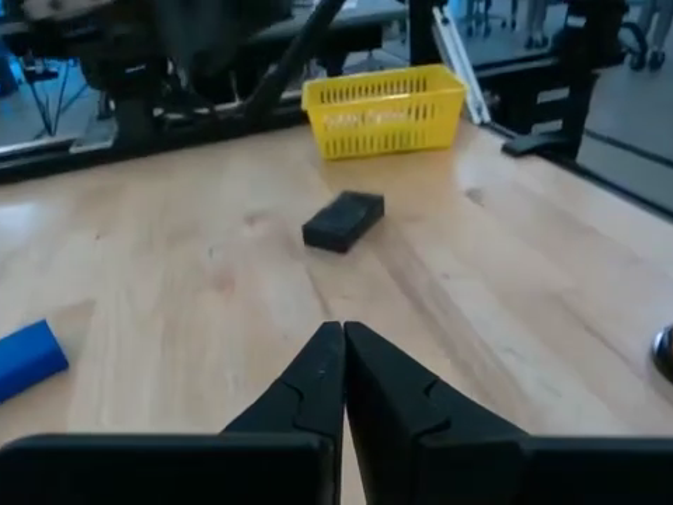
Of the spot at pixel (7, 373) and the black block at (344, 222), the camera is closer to the spot at pixel (7, 373).
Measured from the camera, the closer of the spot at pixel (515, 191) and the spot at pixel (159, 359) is the spot at pixel (159, 359).
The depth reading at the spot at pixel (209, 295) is 281 mm.
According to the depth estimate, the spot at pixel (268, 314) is 261 mm from the camera.
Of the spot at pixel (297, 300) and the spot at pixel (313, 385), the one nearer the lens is the spot at pixel (313, 385).
